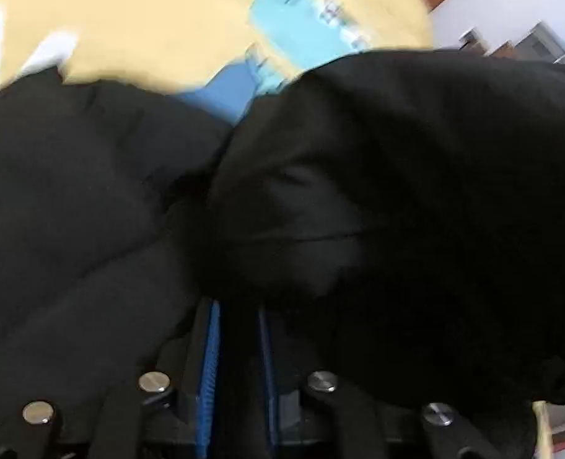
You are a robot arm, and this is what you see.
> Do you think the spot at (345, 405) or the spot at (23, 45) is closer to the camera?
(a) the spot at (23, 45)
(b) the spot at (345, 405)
(b)
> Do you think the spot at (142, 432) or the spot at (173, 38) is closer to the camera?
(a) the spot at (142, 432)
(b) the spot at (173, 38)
(a)
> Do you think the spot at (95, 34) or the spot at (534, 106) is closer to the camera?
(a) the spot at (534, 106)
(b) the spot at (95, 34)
(a)
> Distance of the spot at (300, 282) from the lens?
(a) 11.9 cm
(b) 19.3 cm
(a)
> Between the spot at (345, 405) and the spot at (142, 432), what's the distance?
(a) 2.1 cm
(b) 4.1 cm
(b)
